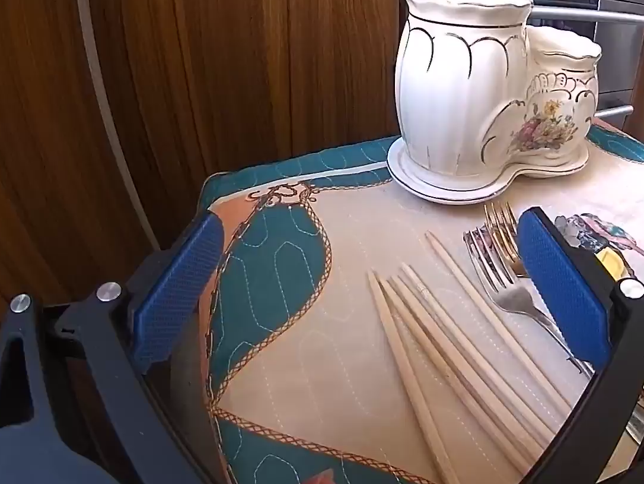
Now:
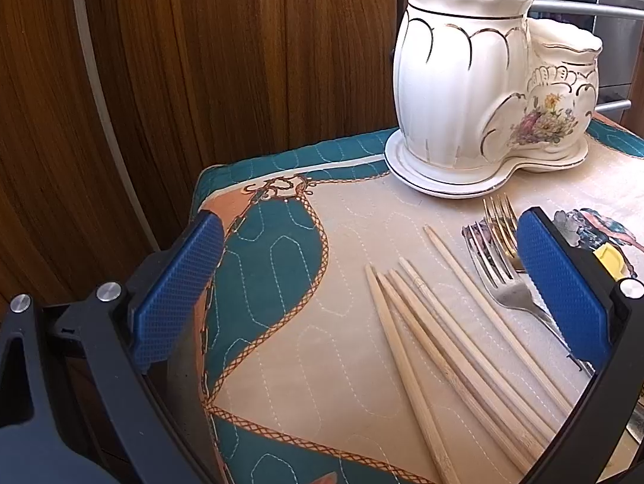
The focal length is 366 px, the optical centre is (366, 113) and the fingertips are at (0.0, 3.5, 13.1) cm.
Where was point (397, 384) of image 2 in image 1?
[398, 386]
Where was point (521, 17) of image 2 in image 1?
[520, 25]
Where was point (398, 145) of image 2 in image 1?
[400, 152]
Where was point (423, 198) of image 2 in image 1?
[424, 205]
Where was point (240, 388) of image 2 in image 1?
[244, 390]
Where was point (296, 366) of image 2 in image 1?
[299, 369]
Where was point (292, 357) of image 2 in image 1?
[295, 360]
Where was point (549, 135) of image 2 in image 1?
[549, 141]
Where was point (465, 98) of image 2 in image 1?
[465, 106]
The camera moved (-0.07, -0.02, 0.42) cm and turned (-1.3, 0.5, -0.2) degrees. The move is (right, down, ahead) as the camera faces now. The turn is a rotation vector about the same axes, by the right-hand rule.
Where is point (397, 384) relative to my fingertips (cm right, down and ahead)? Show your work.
Match in image 1: (398, 386)
Lens distortion: too large to triangulate
Estimated depth ≈ 13.7 cm
Right of the camera ≈ 1.5 cm
Down from the camera ≈ 12.7 cm
From the fingertips = (right, down, depth) - fingertips = (1.5, 12.7, 13.7) - (0.0, 3.5, 13.1) = (1.5, 9.2, 0.6) cm
Between the fingers? no
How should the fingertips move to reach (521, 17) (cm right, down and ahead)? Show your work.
Match in image 1: (520, 25)
Lens distortion: too large to triangulate
Estimated depth ≈ 20.3 cm
Right of the camera ≈ 9.4 cm
Down from the camera ≈ -5.8 cm
From the fingertips = (right, down, depth) - fingertips = (9.4, -5.8, 20.3) - (0.0, 3.5, 13.1) = (9.4, -9.3, 7.2) cm
Between the fingers? no
